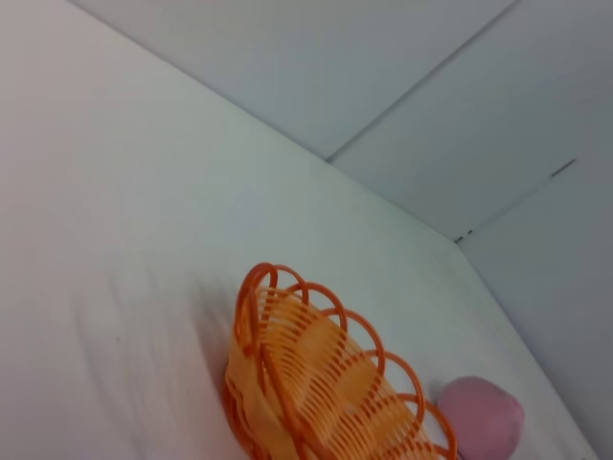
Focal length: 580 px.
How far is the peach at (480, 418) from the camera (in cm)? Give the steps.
Actual size ~ 5.2 cm
Edge pixels: (446, 418), (524, 418)
Size in the image = 524 - 446 = 78 px
Distance = focal length * actual size / size in the image = 580 * 5.2 / 78 = 38.7 cm
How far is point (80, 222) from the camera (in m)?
0.247
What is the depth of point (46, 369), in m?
0.189
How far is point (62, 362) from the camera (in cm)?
19.6
